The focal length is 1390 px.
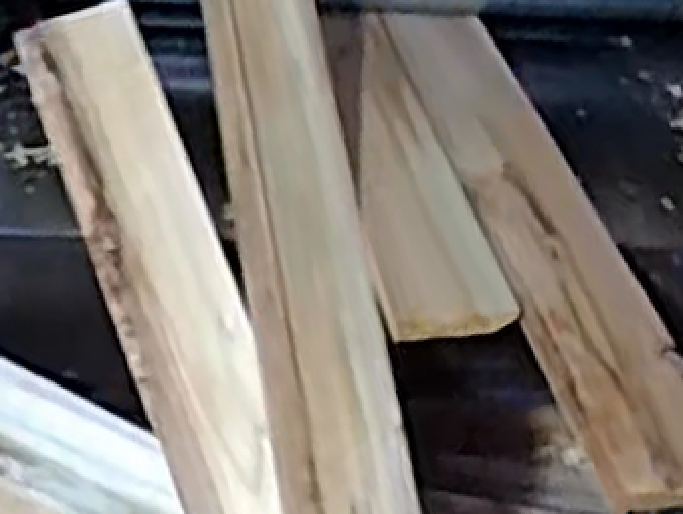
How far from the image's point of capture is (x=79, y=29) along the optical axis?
0.782 m

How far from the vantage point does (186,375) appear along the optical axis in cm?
73.3

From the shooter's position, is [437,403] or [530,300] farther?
[437,403]

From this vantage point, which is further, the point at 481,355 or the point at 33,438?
the point at 481,355

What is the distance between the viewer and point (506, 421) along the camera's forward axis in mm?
1017

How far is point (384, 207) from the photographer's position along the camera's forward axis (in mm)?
790

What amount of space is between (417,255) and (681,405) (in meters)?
0.168

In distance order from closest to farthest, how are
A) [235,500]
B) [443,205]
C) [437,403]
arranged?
[235,500] → [443,205] → [437,403]

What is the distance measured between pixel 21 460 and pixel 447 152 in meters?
0.306

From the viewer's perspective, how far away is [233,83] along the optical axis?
81.0cm

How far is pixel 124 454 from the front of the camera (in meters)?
0.754

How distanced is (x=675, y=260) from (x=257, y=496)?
0.932ft

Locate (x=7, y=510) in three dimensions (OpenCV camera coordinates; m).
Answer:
(-0.181, 0.137, 0.746)

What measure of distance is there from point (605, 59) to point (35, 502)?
487 mm

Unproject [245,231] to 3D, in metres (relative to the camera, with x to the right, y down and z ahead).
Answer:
(-0.053, -0.014, 0.768)

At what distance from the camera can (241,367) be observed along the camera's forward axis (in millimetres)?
736

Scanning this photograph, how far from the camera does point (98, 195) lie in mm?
759

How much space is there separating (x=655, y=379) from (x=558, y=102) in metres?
0.279

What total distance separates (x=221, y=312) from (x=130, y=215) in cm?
7.4

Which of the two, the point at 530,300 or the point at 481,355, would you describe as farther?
the point at 481,355

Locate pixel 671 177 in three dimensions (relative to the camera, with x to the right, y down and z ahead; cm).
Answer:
(20.3, -4.9, 85.5)

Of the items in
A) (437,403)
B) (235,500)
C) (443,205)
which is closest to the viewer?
(235,500)

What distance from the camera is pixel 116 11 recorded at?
2.569ft
